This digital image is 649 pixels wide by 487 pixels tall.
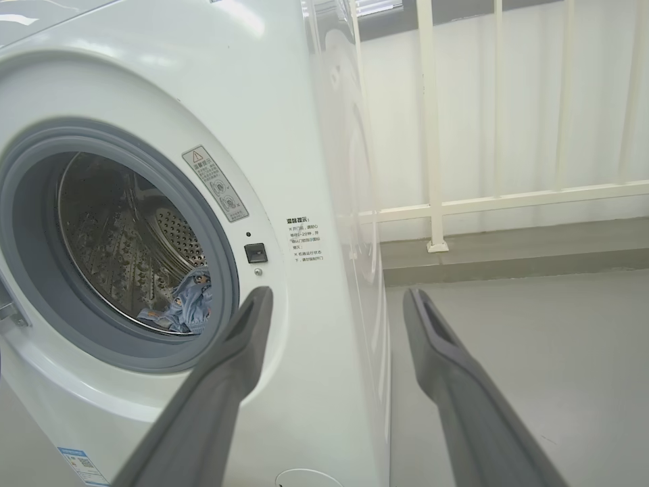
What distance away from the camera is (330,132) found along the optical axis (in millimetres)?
323

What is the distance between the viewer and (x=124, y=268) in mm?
713

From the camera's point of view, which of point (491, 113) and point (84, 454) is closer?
point (84, 454)

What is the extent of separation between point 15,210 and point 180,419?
1.682ft

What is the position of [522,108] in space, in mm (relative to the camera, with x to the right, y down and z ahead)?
(677, -461, 1155)

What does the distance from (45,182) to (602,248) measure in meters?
1.414

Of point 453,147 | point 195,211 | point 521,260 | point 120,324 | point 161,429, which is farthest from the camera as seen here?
point 453,147

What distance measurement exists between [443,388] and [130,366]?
0.525 metres

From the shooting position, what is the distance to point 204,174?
34.3cm

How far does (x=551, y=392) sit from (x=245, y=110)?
30.48 inches

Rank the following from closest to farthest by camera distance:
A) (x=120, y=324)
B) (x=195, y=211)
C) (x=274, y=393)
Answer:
1. (x=195, y=211)
2. (x=274, y=393)
3. (x=120, y=324)

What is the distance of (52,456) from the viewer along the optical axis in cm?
71.4

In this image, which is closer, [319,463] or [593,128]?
[319,463]

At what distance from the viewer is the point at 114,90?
327mm

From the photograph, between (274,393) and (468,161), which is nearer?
(274,393)

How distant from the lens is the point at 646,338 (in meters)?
0.740

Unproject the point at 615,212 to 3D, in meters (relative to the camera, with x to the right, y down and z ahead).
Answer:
(1.104, -0.118, 1.234)

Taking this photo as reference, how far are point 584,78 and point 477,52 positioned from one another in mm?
358

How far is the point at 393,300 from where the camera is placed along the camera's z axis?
3.558ft

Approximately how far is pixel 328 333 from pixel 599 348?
2.512ft

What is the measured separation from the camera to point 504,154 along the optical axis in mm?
1210

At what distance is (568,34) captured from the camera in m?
1.043

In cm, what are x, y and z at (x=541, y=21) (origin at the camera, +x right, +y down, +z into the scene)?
(68.5, -70.2, 106.7)
